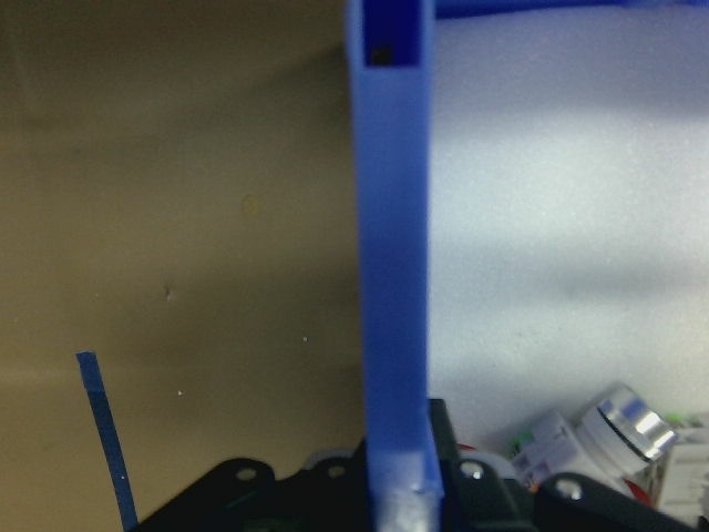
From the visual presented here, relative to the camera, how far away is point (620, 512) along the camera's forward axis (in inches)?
3.81

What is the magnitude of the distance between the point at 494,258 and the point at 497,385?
0.188 feet

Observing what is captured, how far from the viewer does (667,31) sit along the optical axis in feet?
0.58

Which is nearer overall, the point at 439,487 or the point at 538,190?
the point at 439,487

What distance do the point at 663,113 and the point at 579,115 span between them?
0.03 meters

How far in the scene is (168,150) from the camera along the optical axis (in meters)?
0.20

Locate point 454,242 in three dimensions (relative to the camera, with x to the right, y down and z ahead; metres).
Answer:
(0.038, -0.010, 0.203)

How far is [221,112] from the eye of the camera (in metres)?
0.20

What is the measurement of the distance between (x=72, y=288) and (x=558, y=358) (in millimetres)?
212

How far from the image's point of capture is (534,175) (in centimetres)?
19.4

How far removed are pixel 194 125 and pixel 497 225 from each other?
0.12 meters

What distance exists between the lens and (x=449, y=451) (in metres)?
0.12

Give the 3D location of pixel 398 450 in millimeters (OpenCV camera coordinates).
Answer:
(8, 37, 104)

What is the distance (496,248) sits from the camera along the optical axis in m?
0.20

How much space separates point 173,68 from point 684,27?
0.18m

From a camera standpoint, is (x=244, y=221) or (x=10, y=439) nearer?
(x=244, y=221)

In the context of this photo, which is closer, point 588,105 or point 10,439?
point 588,105

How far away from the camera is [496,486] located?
106 millimetres

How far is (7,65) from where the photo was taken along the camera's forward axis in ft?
0.64

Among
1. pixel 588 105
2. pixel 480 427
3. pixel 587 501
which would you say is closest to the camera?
pixel 587 501

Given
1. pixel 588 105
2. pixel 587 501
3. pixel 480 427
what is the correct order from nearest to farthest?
pixel 587 501 → pixel 588 105 → pixel 480 427

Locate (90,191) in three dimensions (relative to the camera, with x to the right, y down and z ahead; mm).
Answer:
(-110, -31, 210)

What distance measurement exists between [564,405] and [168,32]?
0.22m
